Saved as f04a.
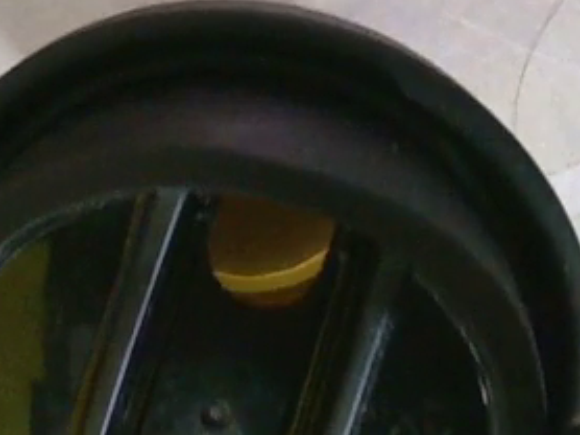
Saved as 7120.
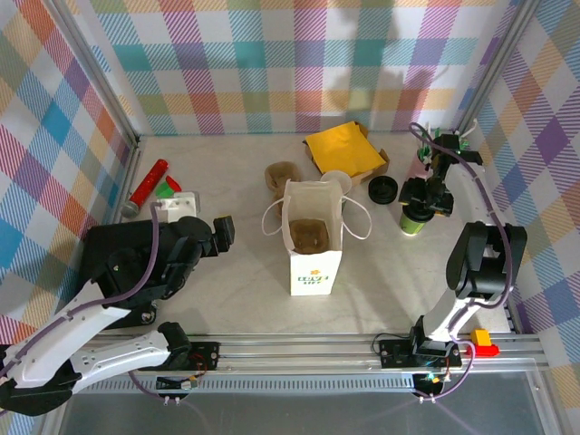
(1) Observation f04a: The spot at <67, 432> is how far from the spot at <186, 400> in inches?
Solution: 0.6 inches.
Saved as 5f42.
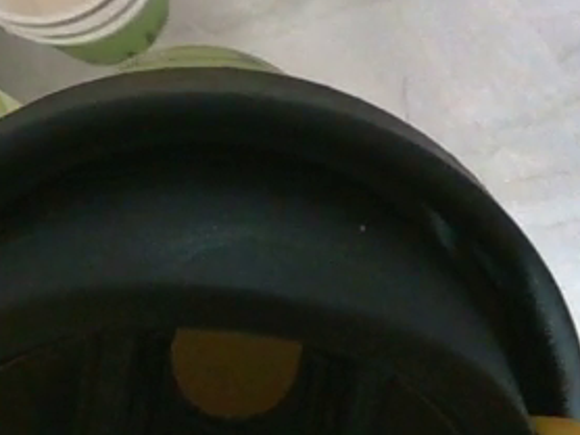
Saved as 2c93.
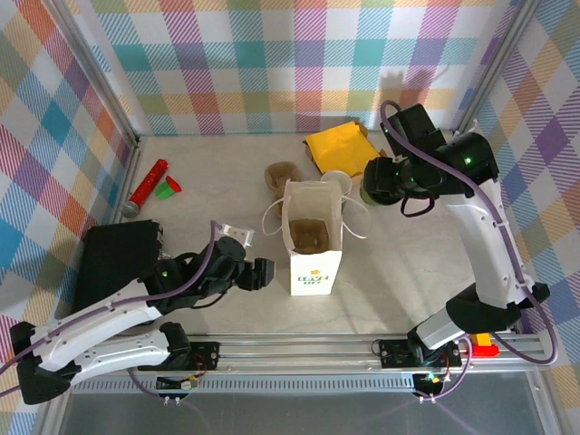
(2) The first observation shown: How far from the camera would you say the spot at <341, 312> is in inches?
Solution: 3.4 inches.
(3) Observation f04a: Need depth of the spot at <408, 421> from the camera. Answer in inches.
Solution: 3.6 inches.
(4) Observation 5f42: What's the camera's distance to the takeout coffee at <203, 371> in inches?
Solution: 3.3 inches.
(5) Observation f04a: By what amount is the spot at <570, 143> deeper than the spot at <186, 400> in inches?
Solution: 4.5 inches.
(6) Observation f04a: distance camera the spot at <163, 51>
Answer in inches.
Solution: 3.4 inches.
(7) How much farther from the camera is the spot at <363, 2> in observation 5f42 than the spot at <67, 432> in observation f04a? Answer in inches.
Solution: 14.2 inches.
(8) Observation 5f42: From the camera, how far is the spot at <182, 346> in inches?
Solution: 3.2 inches.
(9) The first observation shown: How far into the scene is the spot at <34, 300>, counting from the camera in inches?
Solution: 3.4 inches.
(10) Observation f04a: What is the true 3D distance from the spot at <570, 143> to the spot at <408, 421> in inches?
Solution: 5.3 inches.
